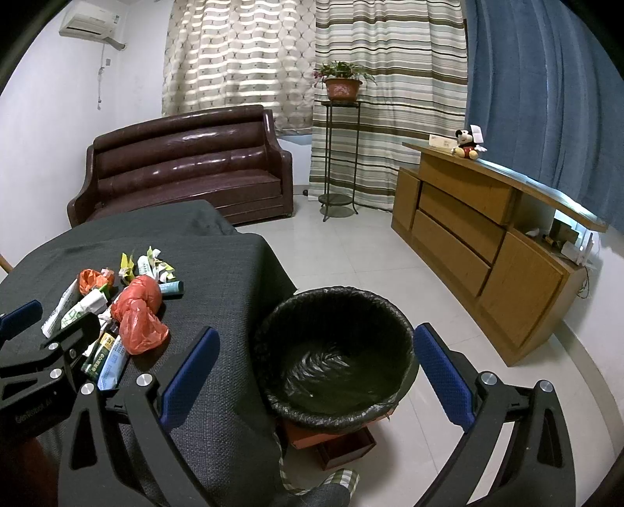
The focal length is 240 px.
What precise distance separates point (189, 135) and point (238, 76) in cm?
72.7

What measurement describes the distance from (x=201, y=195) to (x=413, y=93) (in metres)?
1.780

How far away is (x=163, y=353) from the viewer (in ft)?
0.553

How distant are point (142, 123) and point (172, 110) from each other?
0.361 m

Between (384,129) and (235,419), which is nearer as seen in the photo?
(235,419)

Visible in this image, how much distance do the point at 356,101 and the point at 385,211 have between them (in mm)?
1000

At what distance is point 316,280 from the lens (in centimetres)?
124.5

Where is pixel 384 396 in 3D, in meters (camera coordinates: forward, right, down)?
(0.259, 0.087, 0.169)

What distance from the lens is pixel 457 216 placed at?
39.39 inches

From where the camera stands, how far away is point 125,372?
144 mm

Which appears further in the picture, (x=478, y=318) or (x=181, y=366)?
(x=478, y=318)

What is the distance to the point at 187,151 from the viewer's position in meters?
1.736

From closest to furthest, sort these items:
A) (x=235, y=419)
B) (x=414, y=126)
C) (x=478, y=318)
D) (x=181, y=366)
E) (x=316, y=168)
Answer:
(x=181, y=366)
(x=235, y=419)
(x=478, y=318)
(x=414, y=126)
(x=316, y=168)

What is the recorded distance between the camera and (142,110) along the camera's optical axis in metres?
1.597

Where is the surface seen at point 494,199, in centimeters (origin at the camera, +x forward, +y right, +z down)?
(72.2, 69.8, -24.8)

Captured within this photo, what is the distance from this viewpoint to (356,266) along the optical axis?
1353mm

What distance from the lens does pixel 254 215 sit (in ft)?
5.783

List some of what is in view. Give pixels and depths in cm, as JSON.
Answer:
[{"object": "plant stand", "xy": [341, 148], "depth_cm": 188.9}, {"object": "red plastic bag", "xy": [139, 312], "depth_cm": 16.1}, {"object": "wooden cabinet", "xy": [480, 242], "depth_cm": 87.2}, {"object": "black-lined bin", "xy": [335, 351], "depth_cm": 43.4}]
